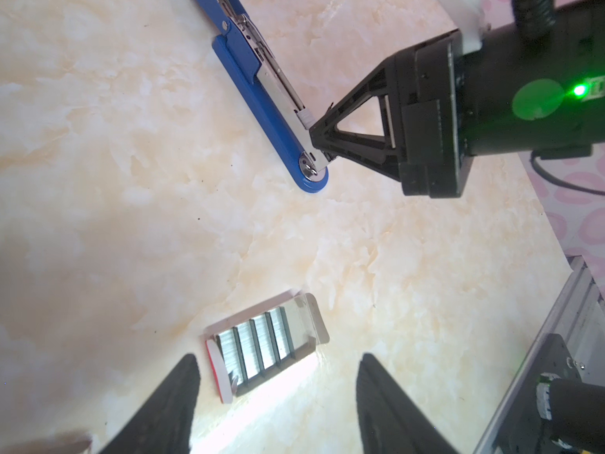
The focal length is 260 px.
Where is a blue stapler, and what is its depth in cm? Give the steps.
Position in the image: (282, 114)
Edge pixels: (240, 93), (280, 69)
Apparent size = √((280 - 240)² + (93 - 69)²) = 47 px
Actual size ≈ 3.9 cm
Distance = focal length × actual size / apparent size = 260 × 3.9 / 47 = 21.6 cm
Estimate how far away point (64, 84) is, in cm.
17.3
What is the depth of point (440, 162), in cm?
12.1
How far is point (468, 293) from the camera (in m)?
0.311
